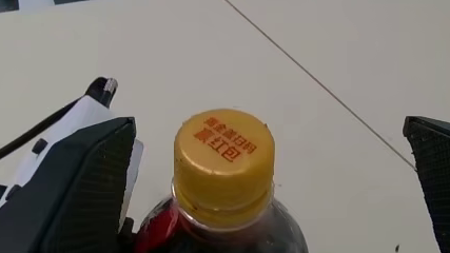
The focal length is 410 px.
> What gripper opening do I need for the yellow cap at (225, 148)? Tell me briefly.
The yellow cap at (225, 148): about 24 millimetres.
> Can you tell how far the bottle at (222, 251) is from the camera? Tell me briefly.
Around 117 millimetres.
